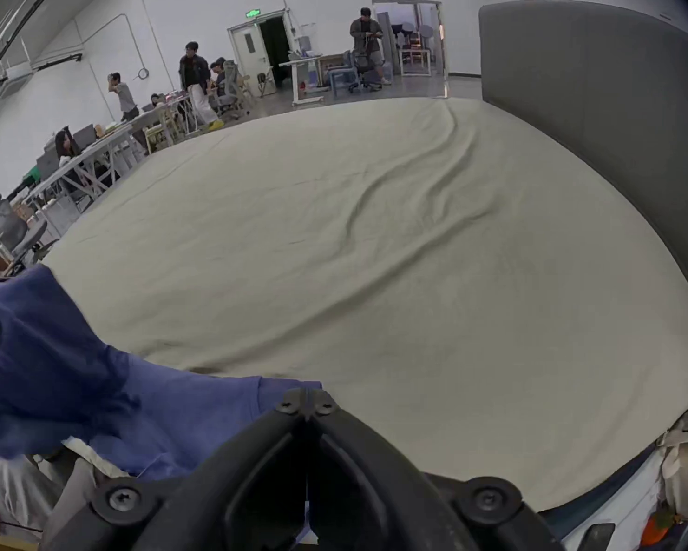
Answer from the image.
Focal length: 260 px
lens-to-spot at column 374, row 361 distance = 26.1 cm
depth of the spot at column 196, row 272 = 38.6 cm
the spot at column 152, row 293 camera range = 36.6 cm
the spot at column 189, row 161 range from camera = 85.0 cm
